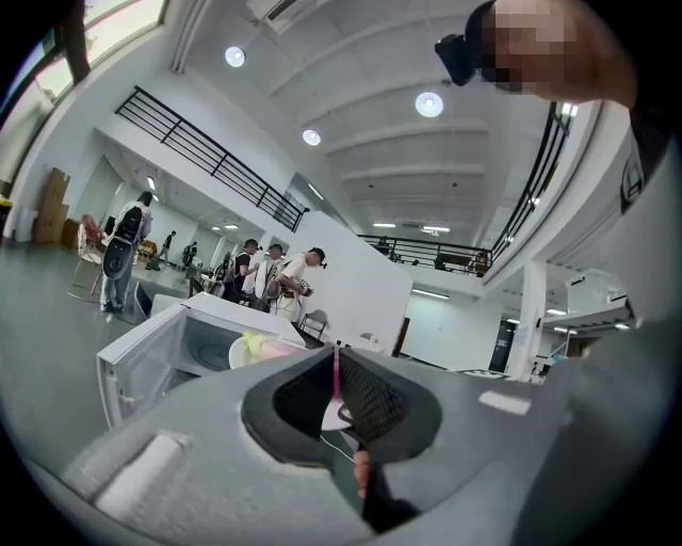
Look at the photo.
**Can you tell if pixel (x=427, y=351) is more than 2 metres away from the camera? (Y/N)**
Y

**Distance of pixel (x=286, y=162) from the lens, in meters?**
4.37

**Estimate the distance from the camera to pixel (x=312, y=167). [meters]**
4.89

**How much extra distance from the camera does pixel (x=356, y=157) have compared with pixel (x=354, y=319), in meters?**
1.65

**How far is pixel (x=427, y=351) away from pixel (x=409, y=145), in meters?**
6.11

